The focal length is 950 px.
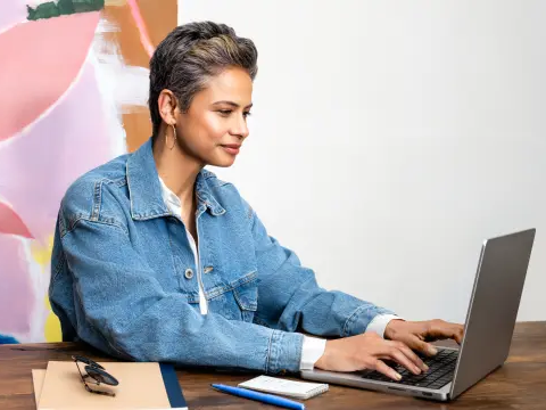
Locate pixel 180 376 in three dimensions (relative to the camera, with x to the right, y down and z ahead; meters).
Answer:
(-0.17, 0.30, 1.69)

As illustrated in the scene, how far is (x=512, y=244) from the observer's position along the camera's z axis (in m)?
1.67

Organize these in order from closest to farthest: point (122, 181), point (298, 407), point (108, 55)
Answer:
point (298, 407)
point (122, 181)
point (108, 55)

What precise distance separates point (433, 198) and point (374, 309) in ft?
5.38

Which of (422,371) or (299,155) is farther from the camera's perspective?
(299,155)

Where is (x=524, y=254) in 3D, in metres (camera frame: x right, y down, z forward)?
(0.47, 0.09, 1.79)

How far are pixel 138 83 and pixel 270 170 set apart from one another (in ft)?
1.87

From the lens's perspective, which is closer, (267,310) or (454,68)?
(267,310)

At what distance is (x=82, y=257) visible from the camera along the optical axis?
1.82 metres

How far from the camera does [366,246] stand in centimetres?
358

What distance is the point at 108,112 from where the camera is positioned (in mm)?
3143

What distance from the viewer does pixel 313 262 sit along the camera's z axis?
3.51 m

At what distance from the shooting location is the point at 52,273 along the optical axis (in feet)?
6.79

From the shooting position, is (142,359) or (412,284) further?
(412,284)

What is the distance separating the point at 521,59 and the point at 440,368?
2221 millimetres

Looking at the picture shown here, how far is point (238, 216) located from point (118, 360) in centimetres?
55

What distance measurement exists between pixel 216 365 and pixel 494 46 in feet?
7.70

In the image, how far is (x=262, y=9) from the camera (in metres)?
3.33

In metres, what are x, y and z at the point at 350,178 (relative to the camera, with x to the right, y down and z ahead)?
(0.29, -0.10, 3.52)

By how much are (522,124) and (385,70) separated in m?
0.63

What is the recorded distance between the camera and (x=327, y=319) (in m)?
2.11

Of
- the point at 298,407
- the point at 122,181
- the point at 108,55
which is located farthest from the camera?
the point at 108,55

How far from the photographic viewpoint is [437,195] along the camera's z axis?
3.65m
